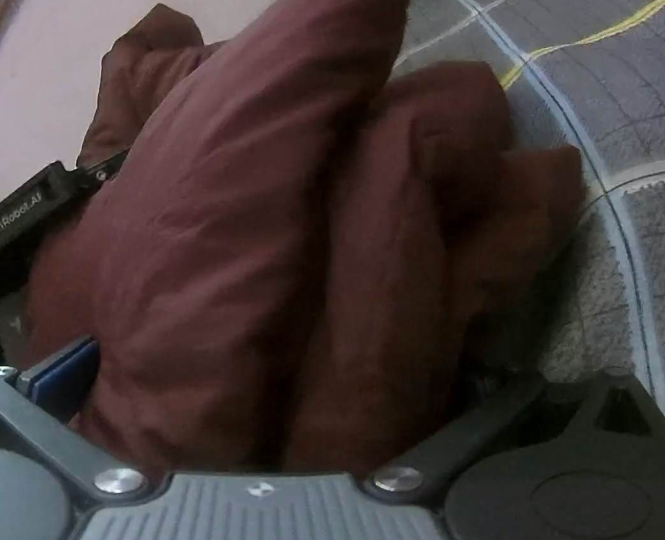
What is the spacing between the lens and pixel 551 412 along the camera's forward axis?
0.274 feet

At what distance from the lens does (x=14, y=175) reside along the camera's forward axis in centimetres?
69.7

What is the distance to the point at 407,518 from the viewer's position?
0.177 feet

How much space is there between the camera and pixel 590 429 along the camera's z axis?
0.07 m

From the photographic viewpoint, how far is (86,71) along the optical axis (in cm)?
53.2

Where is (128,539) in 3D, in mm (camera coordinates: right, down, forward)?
(-23, 33, 46)

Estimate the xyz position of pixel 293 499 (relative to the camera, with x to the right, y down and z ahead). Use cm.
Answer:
(-0.4, 3.1, 5.8)

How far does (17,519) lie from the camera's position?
0.04m

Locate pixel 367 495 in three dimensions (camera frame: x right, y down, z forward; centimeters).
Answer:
(0.6, 3.1, 6.1)

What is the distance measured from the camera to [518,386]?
8.9cm

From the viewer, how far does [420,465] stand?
0.215ft

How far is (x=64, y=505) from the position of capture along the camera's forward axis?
4.9 cm
